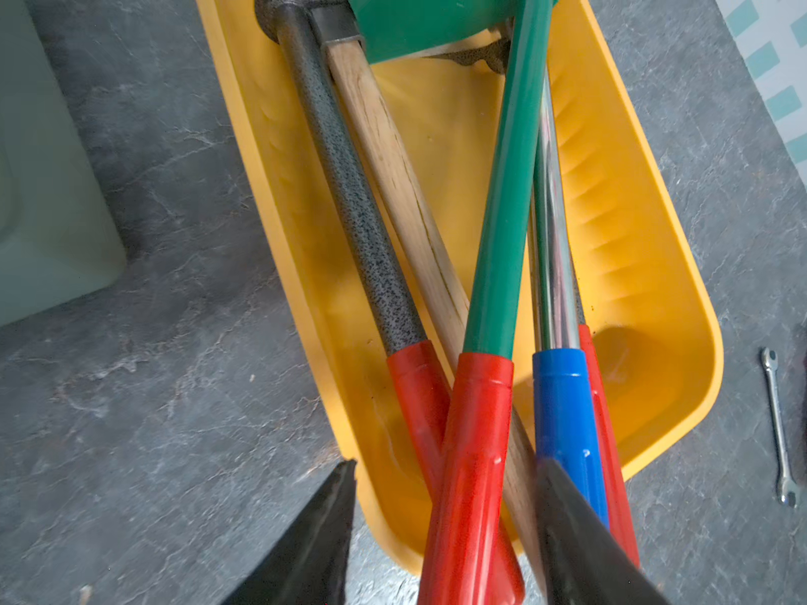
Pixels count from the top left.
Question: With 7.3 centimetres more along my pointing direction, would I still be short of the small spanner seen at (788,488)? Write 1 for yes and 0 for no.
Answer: 1

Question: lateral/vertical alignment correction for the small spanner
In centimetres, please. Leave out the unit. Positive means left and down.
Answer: [-32.5, 20.8]

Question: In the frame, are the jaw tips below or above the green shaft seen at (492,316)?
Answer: below

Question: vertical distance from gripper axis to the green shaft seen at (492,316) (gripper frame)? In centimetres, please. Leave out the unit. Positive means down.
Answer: -1.6

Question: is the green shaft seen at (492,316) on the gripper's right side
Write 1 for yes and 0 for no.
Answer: 1

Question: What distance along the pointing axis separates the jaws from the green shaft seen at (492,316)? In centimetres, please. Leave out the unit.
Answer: 6.3

